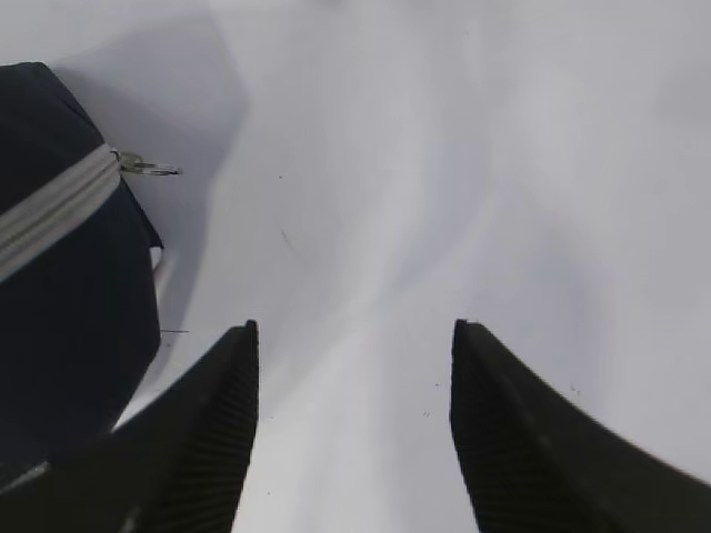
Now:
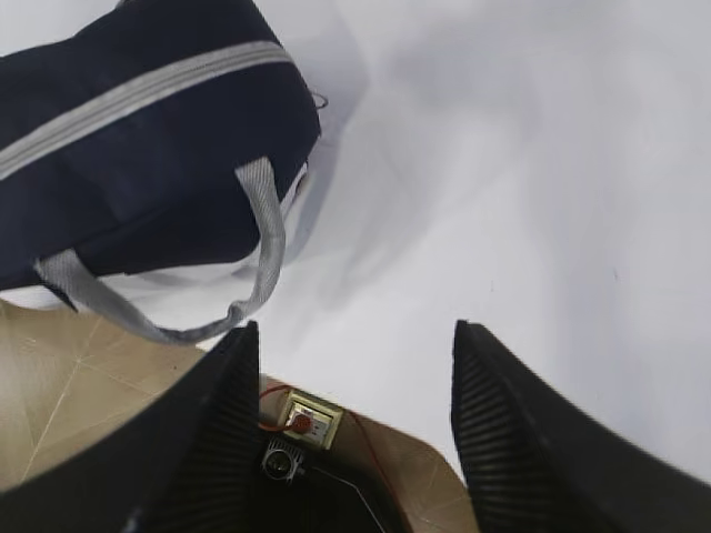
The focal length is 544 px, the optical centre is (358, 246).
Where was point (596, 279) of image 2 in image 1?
hidden
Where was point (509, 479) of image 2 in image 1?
on the gripper
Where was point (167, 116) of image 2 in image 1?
out of view
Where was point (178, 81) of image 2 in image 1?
out of view
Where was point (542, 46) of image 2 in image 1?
[495, 65]
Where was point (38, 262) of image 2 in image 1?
out of view
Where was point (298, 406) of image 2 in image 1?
hidden
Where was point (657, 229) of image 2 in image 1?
[622, 329]
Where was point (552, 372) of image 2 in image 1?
hidden
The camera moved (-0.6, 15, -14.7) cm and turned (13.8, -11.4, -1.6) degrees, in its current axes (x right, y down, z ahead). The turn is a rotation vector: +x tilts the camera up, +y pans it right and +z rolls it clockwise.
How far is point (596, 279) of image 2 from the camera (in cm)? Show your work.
In image 1: hidden, so can't triangulate
Depth by eye ~ 43.2 cm
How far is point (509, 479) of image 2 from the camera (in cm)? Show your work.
In image 1: it moves with the camera, so can't triangulate
Depth by eye ~ 8.5 cm
